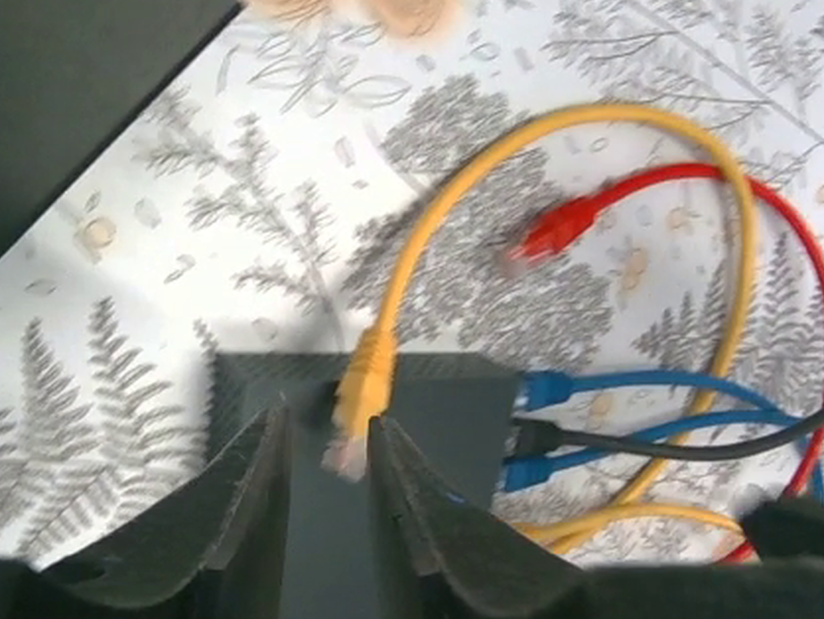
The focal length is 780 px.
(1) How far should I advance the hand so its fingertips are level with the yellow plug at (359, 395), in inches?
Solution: ~1.4 inches
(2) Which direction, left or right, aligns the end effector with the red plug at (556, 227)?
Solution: right
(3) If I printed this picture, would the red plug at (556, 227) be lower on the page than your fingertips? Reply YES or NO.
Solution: NO
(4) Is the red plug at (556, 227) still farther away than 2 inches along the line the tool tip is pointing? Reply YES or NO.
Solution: YES
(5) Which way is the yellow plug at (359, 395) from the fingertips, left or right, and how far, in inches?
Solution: right 0.3 inches
